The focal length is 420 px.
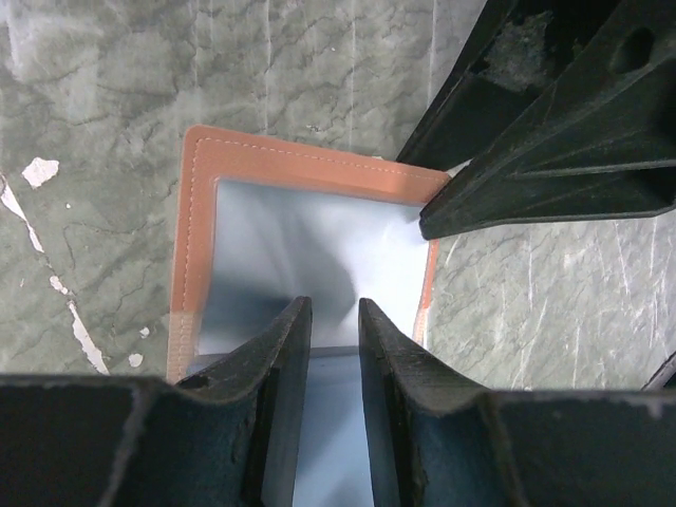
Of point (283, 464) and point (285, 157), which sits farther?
point (285, 157)

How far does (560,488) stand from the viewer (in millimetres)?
29

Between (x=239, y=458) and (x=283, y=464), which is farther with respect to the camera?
(x=283, y=464)

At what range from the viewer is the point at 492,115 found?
15.0 centimetres

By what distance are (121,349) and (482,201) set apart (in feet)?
0.404

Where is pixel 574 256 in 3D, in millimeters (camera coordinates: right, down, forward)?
(141, 0, 243)

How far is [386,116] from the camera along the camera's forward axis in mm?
167

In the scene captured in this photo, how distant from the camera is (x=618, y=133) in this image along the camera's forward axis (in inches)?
4.23

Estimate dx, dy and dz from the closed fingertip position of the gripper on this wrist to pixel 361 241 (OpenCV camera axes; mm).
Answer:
(8, -24, 6)

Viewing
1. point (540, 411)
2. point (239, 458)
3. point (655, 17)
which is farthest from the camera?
point (655, 17)

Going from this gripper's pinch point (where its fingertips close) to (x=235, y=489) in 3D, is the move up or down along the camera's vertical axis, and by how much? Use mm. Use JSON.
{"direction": "down", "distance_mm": 17}

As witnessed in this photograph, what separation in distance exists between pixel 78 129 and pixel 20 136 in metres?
0.014

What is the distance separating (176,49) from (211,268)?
69mm

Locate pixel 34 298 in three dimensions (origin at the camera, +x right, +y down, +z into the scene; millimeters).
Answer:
(-83, 12, 113)

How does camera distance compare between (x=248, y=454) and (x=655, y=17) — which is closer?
(x=248, y=454)

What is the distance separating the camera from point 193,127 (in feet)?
0.418

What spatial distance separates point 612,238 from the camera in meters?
0.263

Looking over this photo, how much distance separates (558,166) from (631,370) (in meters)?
0.251

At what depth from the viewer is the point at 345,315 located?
0.159 m

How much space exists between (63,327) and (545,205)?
0.153 meters

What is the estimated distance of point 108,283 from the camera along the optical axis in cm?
12.2

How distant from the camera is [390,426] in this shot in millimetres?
66

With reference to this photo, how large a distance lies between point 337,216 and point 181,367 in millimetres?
73

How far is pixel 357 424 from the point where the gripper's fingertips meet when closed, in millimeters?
50

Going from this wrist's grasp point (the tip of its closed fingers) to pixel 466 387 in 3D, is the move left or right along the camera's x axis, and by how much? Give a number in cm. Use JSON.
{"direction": "right", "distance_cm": 2.2}

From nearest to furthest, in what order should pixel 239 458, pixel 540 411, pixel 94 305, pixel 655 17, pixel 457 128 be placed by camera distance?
1. pixel 540 411
2. pixel 239 458
3. pixel 655 17
4. pixel 94 305
5. pixel 457 128

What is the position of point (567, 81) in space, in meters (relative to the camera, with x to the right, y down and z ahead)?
(0.058, -0.044, 0.103)
